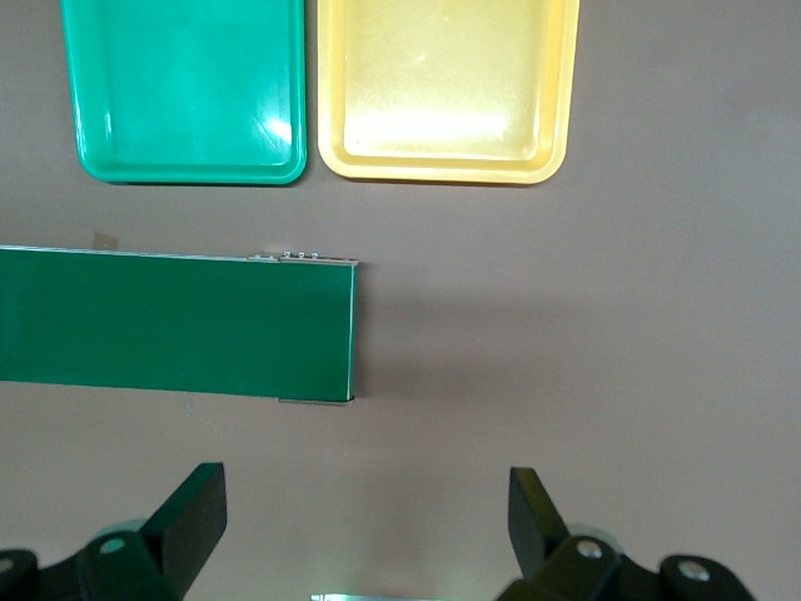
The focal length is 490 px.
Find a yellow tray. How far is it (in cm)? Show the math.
Pixel: (446, 90)
Opposite edges: (319, 92), (570, 92)
Size in pixels = 570 − 319 = 251 px
Real size ≈ 26.5 cm
Depth = focal length × real size ÷ size in pixels = 490 × 26.5 ÷ 251 = 51.7 cm
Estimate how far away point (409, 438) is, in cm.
61.1
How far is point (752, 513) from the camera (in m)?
0.621
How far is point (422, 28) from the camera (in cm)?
51.8
